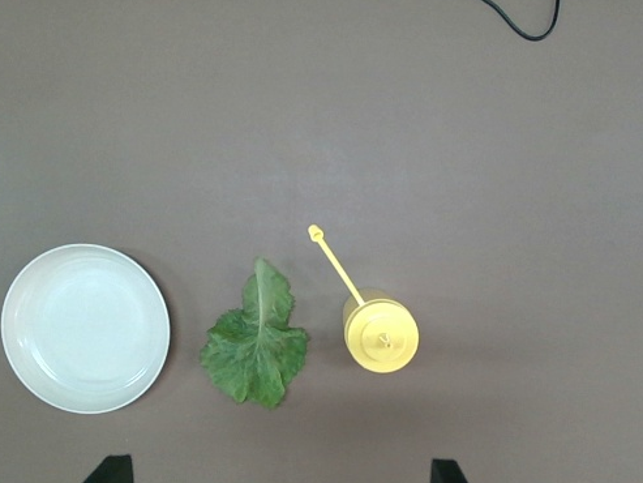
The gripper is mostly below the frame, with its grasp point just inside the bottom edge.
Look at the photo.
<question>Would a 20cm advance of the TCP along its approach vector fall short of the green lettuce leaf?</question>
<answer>yes</answer>
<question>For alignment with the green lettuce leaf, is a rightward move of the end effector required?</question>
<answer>no</answer>
